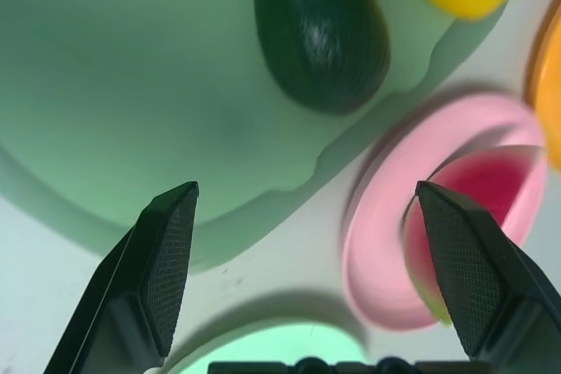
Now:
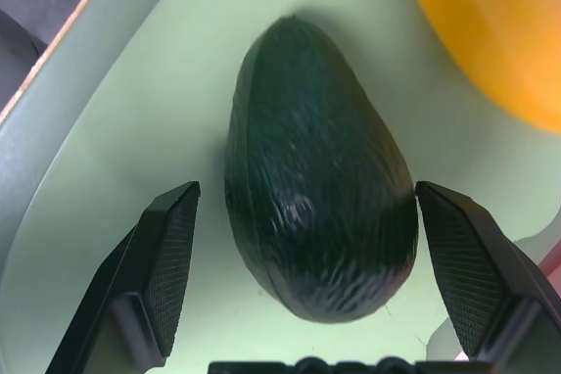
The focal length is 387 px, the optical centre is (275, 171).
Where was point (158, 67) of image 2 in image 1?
out of view
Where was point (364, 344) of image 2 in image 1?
[275, 150]
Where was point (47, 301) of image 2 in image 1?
[12, 10]
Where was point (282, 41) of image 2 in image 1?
out of view
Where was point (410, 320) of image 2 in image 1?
[313, 139]
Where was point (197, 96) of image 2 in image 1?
out of view
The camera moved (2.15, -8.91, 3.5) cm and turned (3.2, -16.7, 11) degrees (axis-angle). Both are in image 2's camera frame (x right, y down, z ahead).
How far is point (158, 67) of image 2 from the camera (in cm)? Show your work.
Match in image 1: out of view, so can't triangulate
Estimated depth ≈ 13.3 cm
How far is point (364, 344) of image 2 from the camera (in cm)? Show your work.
Match in image 1: (275, 150)
Lens distortion: small
Corrected for the turn = (275, 150) rotated by (-3.2, 16.7, -11) degrees = (388, 160)
Disparity in y = 160 - 344 = -184 px
Pixels from centre = 160 - 171 = -11 px
Depth = (focal length * move down - pixels from centre * move ahead) / disparity = (387 * (-8.91) - (-11) * 3.5) / (-184) = (-3448.17 - (-38.5)) / (-184) = -3409.67 / (-184) = 18.5 cm
